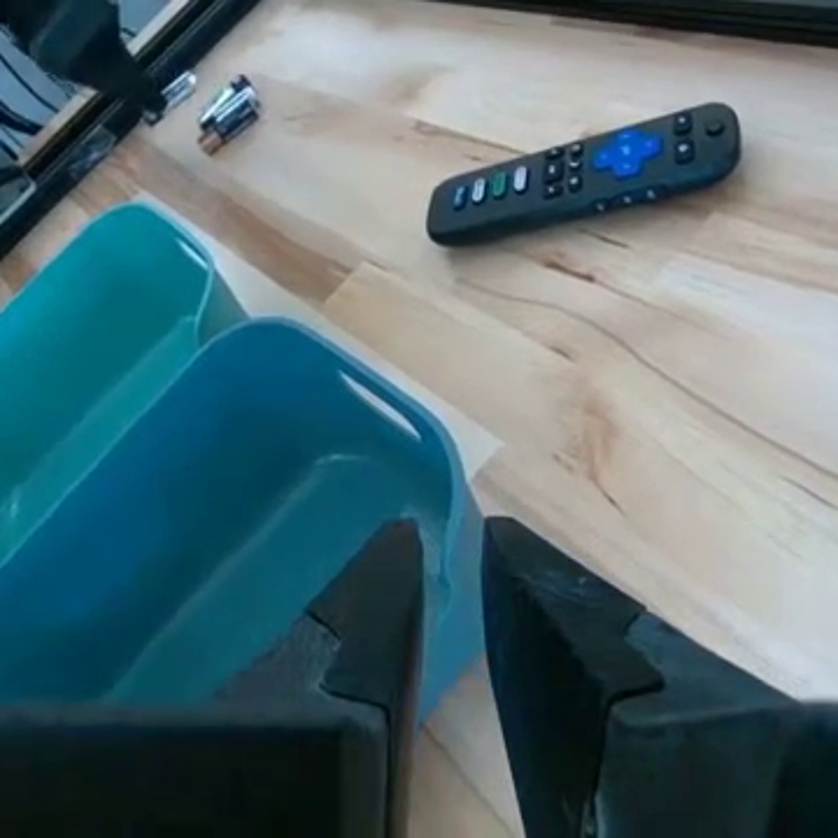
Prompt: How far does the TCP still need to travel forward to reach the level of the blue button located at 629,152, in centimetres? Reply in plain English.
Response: Measured along the approach axis, the fingertips are short of the blue button located at 629,152 by 24.8 centimetres.

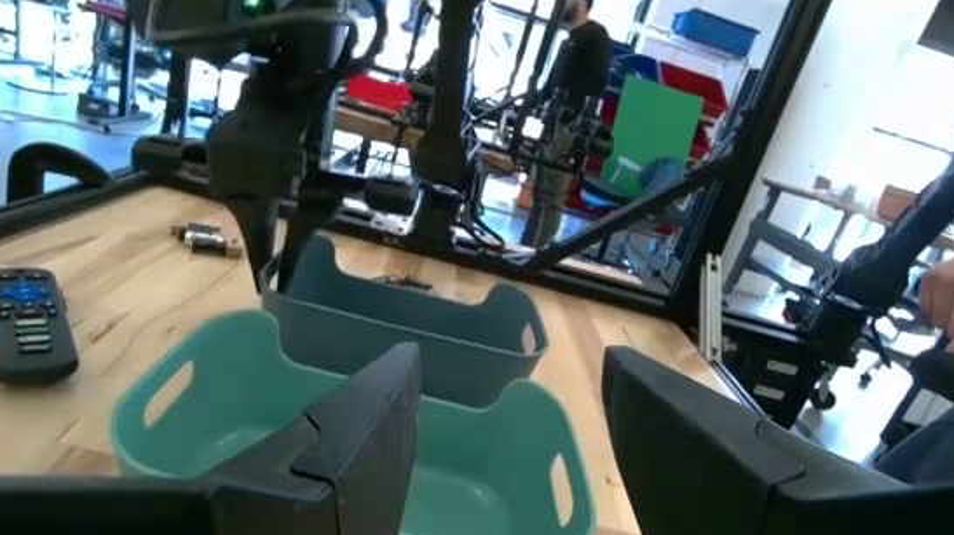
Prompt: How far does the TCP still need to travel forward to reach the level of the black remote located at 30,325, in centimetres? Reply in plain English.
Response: Measured along the approach axis, the fingertips are short of the black remote located at 30,325 by 21.5 centimetres.

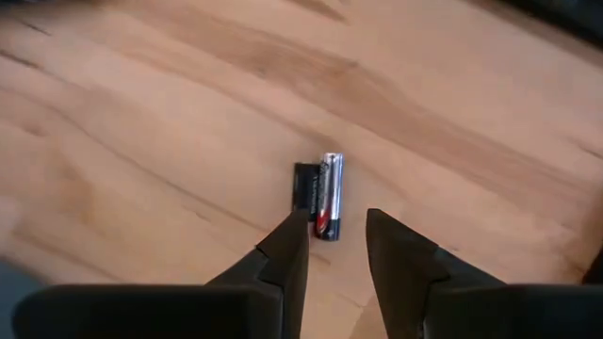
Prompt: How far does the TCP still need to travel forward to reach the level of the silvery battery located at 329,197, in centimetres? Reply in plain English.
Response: Measured along the approach axis, the fingertips are short of the silvery battery located at 329,197 by 6.0 centimetres.

